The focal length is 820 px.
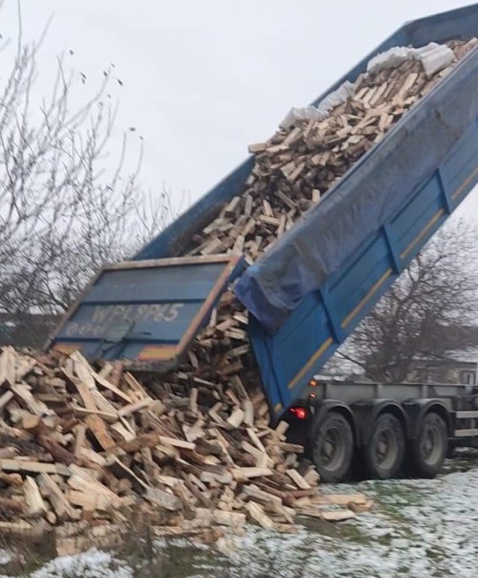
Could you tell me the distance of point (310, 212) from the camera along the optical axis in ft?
26.2

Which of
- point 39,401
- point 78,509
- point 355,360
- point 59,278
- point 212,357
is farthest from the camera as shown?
point 355,360

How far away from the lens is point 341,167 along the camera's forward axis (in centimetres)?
946

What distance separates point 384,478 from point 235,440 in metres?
2.85

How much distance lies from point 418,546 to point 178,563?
2.20 metres

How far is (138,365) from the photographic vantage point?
7.65 metres

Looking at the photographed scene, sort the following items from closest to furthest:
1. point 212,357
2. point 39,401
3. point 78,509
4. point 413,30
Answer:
point 78,509 → point 39,401 → point 212,357 → point 413,30

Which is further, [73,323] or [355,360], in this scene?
[355,360]

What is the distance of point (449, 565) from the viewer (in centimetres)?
582

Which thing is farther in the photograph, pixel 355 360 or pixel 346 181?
pixel 355 360

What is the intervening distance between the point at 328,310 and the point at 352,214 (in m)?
1.02

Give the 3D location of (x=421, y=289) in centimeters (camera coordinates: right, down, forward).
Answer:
(647, 3, 2925)

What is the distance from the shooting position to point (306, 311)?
326 inches

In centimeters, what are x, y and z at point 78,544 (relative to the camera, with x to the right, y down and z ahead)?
(-103, 163, 526)

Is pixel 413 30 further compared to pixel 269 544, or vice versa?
pixel 413 30

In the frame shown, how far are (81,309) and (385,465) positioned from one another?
403 cm

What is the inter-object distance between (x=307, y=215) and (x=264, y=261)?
750 mm

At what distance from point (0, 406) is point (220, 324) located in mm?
2303

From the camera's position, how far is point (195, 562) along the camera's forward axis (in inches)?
203

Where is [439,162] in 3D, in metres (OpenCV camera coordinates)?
(2.28, -1.44, 9.38)

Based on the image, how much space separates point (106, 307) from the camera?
866 cm

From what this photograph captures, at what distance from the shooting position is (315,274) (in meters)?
7.92

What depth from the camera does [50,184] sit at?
35.6 ft
